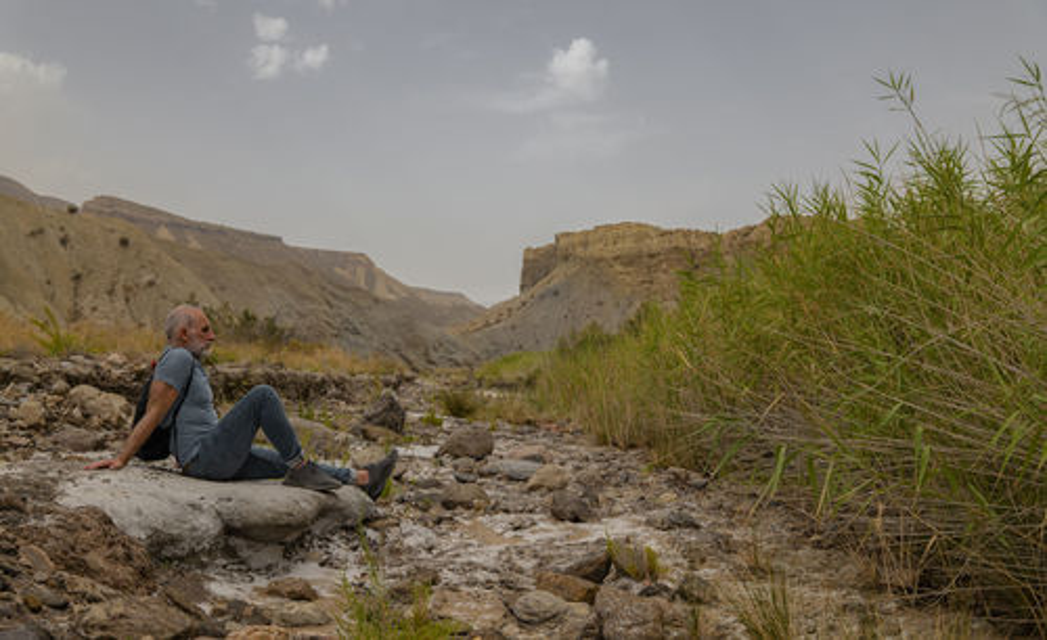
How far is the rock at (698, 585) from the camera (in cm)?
307.0
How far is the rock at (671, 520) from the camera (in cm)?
433.2
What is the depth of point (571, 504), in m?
4.62
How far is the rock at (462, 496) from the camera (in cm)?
497.1
